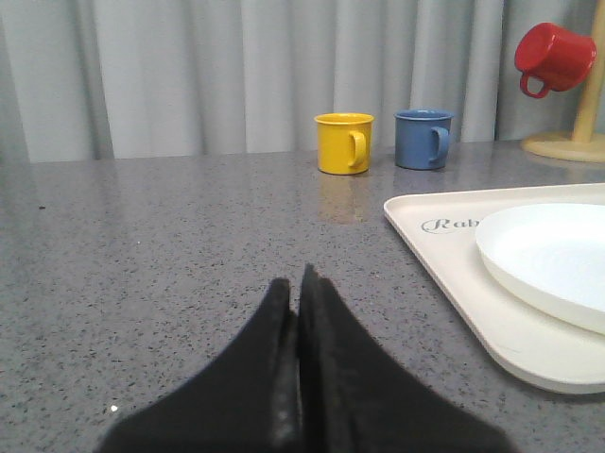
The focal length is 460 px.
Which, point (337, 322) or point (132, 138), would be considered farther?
point (132, 138)

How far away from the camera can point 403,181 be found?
0.557 metres

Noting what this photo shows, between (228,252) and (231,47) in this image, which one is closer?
(228,252)

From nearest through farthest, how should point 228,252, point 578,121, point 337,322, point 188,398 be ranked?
point 188,398, point 337,322, point 228,252, point 578,121

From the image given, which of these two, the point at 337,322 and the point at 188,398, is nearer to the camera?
the point at 188,398

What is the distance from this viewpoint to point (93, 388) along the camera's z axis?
235 millimetres

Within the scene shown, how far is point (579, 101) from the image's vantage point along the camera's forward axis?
68.8 cm

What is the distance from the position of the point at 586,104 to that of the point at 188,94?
0.579m

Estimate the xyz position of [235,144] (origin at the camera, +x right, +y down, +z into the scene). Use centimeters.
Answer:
(-10.6, -9.6, 72.8)

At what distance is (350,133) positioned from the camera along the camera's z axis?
22.34 inches

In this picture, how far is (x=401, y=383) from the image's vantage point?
7.1 centimetres

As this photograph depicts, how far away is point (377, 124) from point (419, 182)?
225 millimetres

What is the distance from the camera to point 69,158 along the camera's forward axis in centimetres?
69.5

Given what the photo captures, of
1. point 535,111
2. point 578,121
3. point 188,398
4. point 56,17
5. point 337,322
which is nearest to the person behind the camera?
point 188,398

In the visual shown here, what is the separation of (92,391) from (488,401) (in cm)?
19.3

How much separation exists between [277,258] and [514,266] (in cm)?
17.5

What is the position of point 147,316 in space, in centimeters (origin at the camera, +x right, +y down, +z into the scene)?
(-9.8, 7.0, 29.4)

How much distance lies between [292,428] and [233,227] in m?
0.372

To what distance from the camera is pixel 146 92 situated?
26.72 inches

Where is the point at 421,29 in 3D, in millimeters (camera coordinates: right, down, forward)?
(178, -266, 705)

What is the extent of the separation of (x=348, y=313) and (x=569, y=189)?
0.463 m

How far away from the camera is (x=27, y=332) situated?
0.283 m

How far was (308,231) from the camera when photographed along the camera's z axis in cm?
41.7
